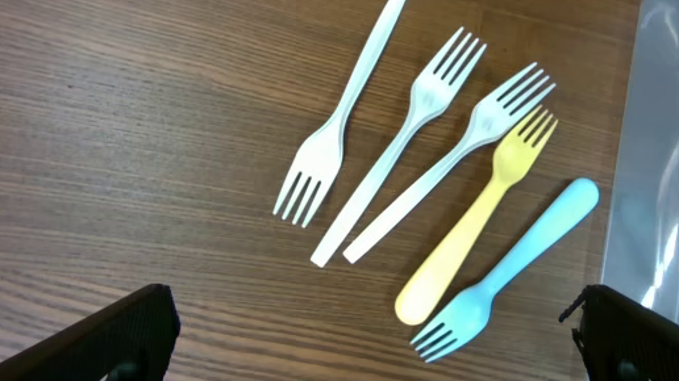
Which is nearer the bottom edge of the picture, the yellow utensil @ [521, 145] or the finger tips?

the finger tips

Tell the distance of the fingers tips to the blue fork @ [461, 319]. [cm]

17.3 centimetres

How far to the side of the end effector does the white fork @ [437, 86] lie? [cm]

right: 3.7 centimetres

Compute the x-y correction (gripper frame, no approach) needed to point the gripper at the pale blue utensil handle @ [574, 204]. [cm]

right: 12.6 centimetres, then down: 7.8 centimetres

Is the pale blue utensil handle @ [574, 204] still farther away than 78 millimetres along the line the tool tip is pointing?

yep

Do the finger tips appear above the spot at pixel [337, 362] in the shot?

yep

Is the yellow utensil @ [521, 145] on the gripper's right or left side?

right

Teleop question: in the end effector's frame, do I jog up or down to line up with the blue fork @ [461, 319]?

down

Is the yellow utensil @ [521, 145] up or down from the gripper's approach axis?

down

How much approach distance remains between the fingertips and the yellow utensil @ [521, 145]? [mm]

182 millimetres

